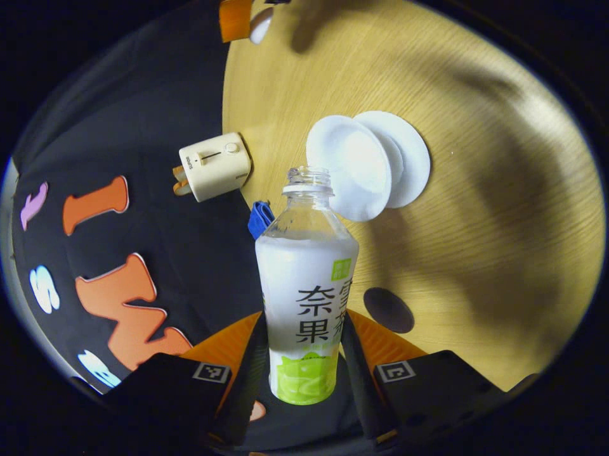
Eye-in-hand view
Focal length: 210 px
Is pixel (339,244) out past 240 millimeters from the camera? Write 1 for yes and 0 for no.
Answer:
0
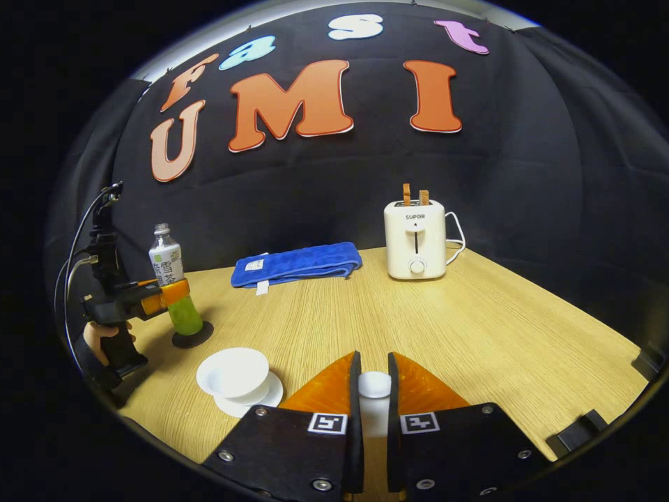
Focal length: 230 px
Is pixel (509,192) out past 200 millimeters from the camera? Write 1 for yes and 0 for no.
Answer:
1
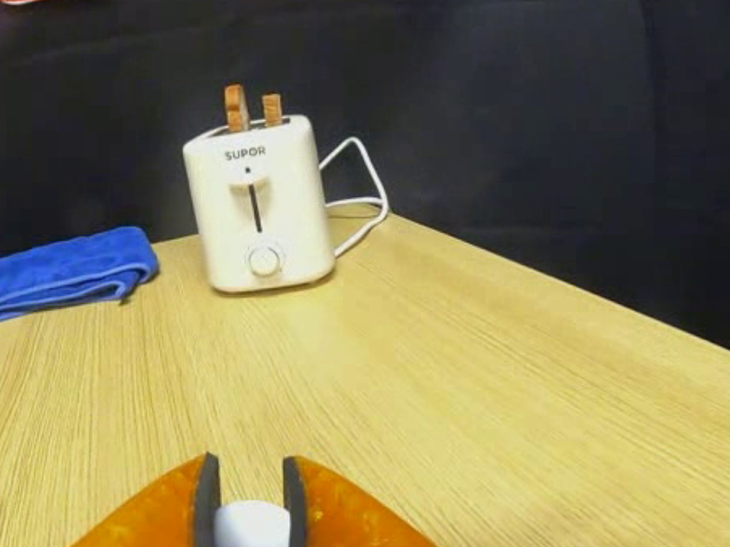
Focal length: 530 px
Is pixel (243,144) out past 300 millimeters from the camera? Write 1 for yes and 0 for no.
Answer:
1
